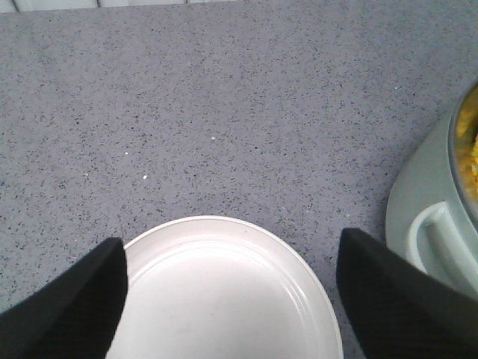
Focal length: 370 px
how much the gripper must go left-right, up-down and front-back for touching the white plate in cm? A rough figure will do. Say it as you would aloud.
One centimetre to the left, fourteen centimetres down, fifteen centimetres forward.
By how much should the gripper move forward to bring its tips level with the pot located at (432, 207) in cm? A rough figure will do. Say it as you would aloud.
Nine centimetres.
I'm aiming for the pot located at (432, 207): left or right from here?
Right.
